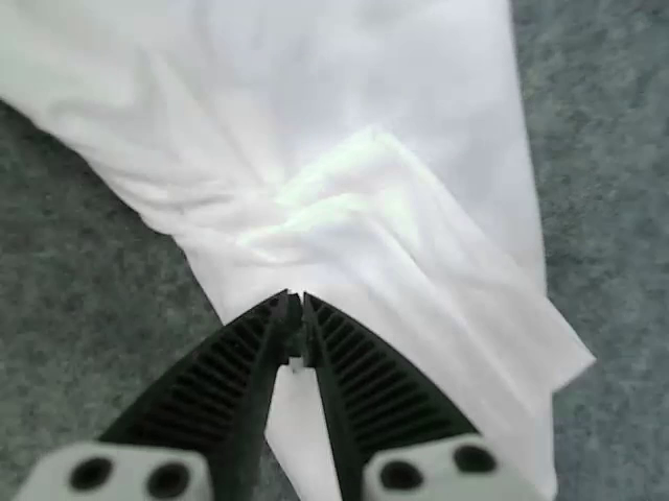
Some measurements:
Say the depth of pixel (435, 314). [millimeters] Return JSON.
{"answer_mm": 158}
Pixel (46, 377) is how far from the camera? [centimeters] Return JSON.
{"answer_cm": 16.8}
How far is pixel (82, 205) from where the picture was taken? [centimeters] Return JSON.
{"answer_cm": 14.4}
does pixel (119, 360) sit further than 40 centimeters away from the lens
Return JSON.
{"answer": false}
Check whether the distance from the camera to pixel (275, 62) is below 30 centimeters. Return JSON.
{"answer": true}
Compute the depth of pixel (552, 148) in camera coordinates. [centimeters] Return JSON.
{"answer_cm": 15.0}
